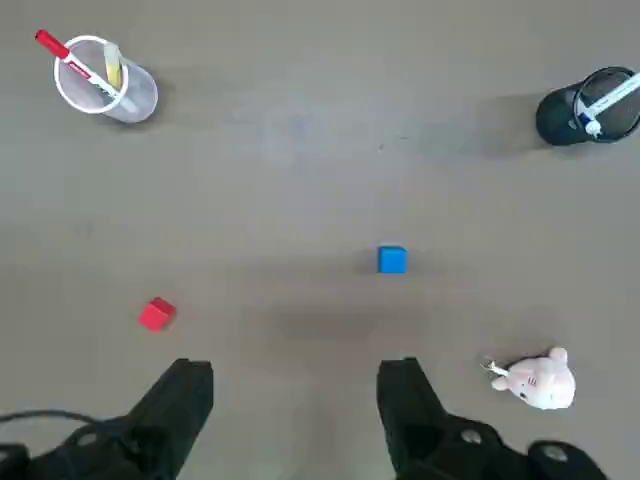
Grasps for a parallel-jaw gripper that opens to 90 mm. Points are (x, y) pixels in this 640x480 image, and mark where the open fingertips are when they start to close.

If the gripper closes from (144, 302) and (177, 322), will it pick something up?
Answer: Yes

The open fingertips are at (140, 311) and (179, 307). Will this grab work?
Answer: Yes

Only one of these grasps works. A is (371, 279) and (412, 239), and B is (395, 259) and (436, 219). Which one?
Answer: A

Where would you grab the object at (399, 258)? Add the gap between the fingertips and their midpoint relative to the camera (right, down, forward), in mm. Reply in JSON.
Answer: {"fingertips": [[371, 258], [408, 257]], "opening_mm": 57, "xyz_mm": [102, 21, 591]}

